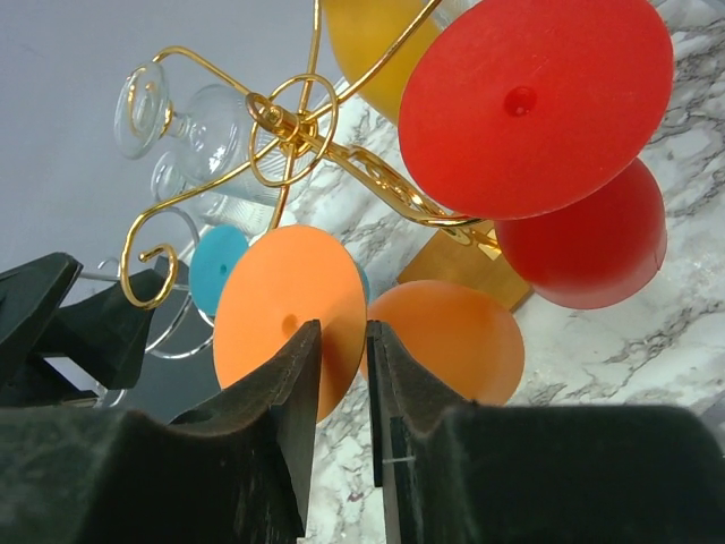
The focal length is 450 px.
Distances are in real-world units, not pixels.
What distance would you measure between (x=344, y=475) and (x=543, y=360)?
0.28 m

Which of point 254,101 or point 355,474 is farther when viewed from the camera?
point 355,474

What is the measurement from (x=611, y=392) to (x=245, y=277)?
364mm

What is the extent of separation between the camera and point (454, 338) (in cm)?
20.7

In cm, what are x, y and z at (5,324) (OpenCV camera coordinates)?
(-16.9, 2.3, 20.5)

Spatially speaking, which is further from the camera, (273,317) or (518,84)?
(273,317)

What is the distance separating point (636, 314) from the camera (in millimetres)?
394

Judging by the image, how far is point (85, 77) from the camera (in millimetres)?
515

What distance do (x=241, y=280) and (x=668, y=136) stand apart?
16.26 inches

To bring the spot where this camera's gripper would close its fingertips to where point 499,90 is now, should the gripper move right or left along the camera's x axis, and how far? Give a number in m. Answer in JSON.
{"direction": "right", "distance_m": 0.044}

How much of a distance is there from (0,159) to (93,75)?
0.555ft

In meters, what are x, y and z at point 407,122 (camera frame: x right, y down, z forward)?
(0.013, -0.049, 0.142)

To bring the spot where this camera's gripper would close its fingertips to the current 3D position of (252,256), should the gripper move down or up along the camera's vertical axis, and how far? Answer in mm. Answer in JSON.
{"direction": "up", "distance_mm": 27}

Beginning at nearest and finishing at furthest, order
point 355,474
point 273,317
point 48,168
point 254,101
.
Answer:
point 273,317 → point 254,101 → point 355,474 → point 48,168

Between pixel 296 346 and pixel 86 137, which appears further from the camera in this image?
pixel 86 137

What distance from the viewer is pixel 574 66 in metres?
0.12

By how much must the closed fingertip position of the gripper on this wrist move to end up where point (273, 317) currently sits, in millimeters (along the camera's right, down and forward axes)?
(-28, -4, 14)

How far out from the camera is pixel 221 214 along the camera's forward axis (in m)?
0.45

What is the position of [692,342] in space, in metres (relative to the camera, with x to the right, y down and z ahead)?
(0.274, 0.057, 0.367)

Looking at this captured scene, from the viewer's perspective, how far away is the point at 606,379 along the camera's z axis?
40.0cm

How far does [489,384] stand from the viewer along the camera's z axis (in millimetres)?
220

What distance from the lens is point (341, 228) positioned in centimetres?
60.8

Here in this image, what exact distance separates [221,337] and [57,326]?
0.572ft

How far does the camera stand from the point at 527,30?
12.6cm

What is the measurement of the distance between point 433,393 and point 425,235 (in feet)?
1.49

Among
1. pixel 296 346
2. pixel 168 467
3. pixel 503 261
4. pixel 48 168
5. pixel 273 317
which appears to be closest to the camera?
pixel 168 467

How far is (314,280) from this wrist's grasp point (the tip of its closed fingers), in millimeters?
23
